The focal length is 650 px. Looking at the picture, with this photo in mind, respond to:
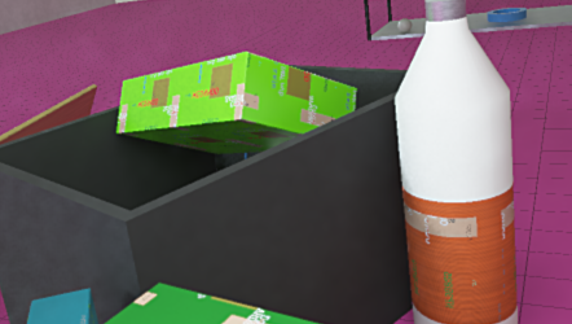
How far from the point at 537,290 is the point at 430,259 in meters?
0.184

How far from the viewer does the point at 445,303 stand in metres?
0.585

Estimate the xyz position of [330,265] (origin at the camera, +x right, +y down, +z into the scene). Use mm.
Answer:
(37, 89, 585)

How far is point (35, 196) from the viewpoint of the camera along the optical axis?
517 millimetres

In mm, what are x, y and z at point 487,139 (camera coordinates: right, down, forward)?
(153, -18, 533)

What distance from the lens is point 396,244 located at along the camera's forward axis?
655 millimetres

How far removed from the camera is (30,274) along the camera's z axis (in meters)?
0.587

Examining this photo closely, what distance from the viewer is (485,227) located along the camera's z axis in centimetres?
55.6

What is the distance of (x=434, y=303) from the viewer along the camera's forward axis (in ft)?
1.943

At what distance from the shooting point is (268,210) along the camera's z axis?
0.517 meters

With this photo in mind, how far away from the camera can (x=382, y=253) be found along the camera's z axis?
63.9 centimetres

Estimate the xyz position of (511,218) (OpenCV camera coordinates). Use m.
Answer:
(0.183, 0.046, 0.573)

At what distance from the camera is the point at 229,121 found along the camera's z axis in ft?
1.914
